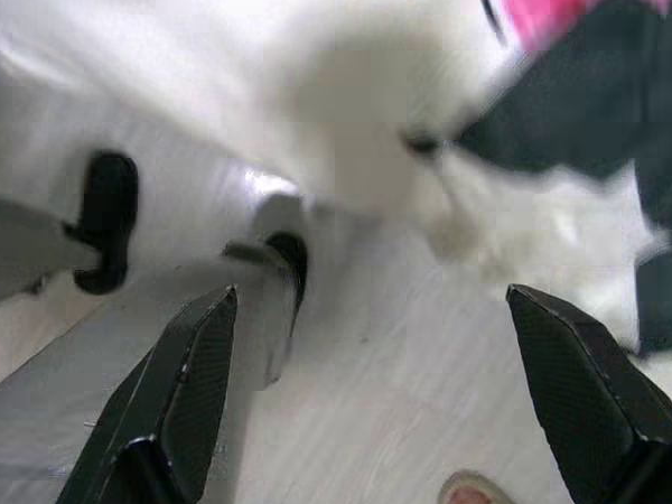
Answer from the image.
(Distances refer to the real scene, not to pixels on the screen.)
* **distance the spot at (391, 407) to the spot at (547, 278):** 20.9 inches
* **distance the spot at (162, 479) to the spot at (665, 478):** 3.0 inches
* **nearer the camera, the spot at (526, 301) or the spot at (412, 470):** The spot at (526, 301)
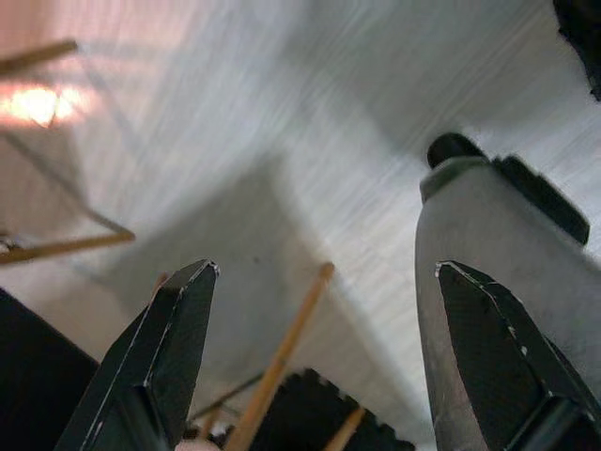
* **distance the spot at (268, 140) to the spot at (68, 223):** 22.3 inches
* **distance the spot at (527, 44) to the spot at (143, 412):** 21.6 inches
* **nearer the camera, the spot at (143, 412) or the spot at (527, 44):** The spot at (143, 412)
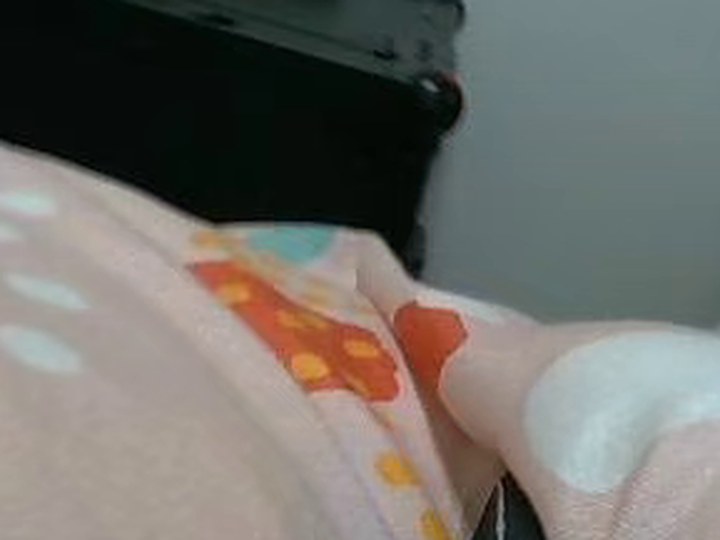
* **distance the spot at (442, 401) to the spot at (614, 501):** 2.0 inches
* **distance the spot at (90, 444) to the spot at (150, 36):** 21.5 inches
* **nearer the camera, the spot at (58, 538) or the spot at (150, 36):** The spot at (58, 538)
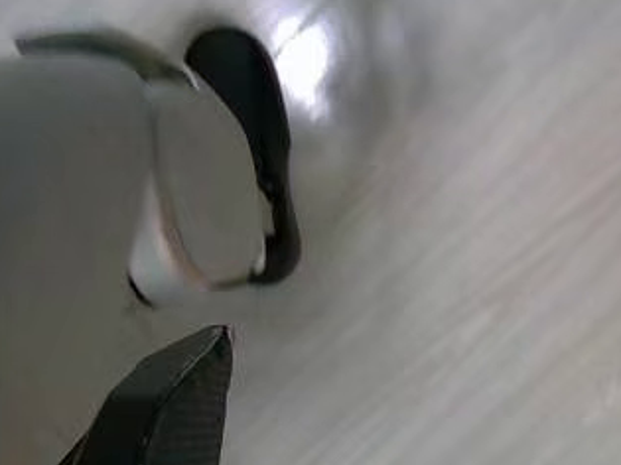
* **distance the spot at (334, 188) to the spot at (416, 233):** 2.9 inches
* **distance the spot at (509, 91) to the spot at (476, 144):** 1.8 inches
